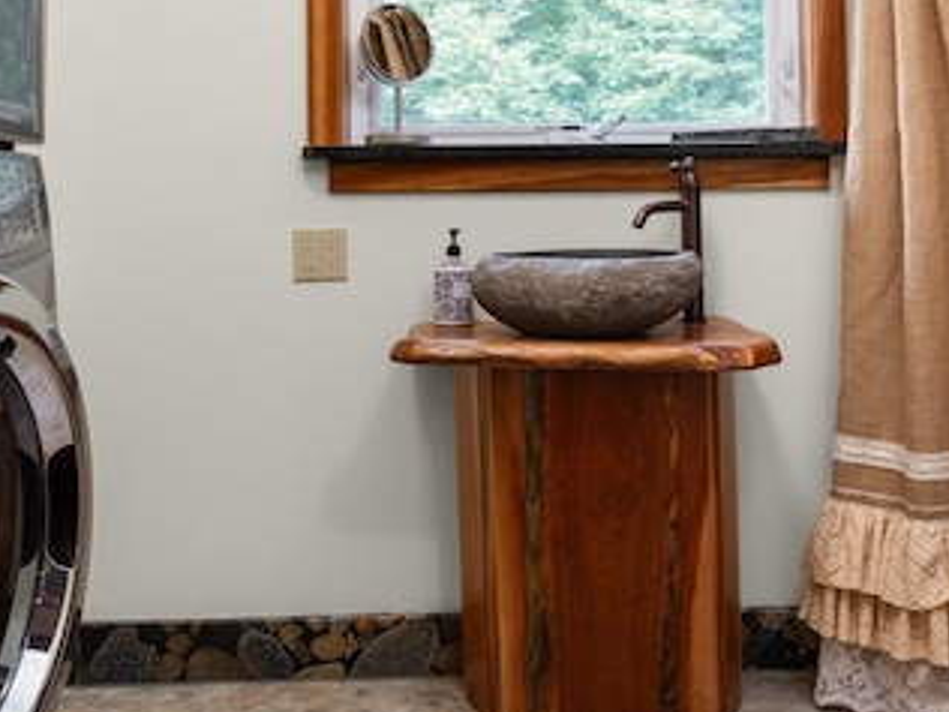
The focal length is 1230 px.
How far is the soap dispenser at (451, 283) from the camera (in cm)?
236.1
